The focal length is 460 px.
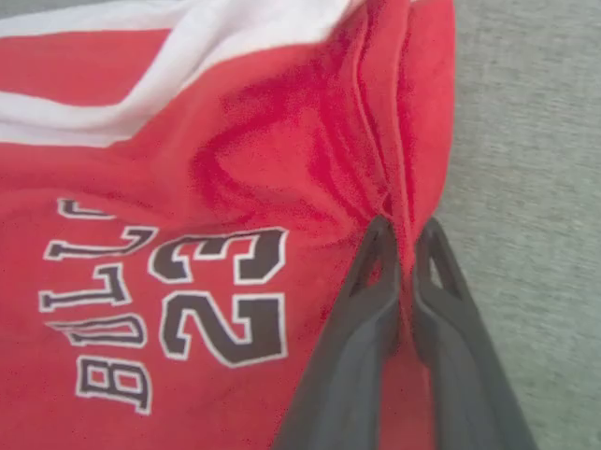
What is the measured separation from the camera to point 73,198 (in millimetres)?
141

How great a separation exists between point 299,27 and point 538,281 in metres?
0.089

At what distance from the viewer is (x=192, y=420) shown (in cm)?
12.1

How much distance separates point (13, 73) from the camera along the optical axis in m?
0.156

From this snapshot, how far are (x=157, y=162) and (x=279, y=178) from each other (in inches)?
1.34

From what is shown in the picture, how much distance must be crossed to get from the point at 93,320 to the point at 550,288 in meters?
0.118

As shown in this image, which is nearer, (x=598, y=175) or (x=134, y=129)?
(x=598, y=175)

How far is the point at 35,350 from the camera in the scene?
0.141m

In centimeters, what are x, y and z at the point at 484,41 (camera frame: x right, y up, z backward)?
(5.4, 5.4, -12.5)

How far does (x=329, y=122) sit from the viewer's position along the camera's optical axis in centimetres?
11.5

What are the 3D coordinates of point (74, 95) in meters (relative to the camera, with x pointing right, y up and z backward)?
(-0.066, 0.039, -0.147)

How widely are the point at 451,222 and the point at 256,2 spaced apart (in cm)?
7.7

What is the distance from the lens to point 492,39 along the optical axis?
125 mm

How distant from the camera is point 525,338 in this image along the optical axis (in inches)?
4.46

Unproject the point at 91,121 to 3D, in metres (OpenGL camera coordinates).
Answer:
(-0.058, 0.030, -0.140)

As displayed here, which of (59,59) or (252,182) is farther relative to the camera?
(59,59)

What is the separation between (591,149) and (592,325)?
0.153 feet

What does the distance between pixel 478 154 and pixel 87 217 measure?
0.357ft

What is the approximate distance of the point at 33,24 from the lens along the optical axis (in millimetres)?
164

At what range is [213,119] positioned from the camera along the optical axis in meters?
0.122

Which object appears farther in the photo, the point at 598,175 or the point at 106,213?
the point at 106,213
